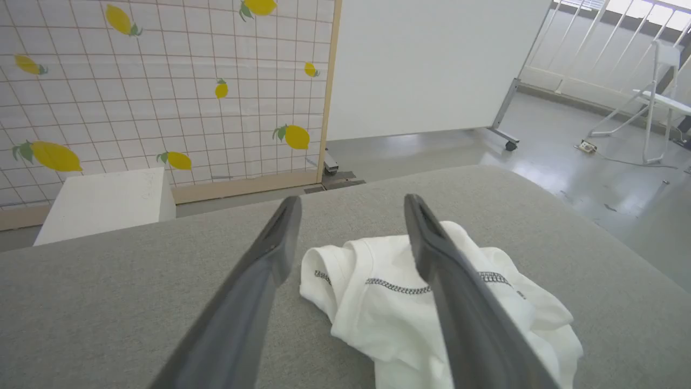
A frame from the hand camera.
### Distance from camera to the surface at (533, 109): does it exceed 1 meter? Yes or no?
Yes

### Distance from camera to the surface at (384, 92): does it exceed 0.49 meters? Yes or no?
Yes

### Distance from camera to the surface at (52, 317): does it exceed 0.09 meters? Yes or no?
Yes

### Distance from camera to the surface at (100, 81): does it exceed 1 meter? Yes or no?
No

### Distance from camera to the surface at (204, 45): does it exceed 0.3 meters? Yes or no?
Yes

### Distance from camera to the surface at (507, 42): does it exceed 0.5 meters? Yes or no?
Yes

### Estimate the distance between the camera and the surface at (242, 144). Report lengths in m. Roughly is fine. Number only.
0.78

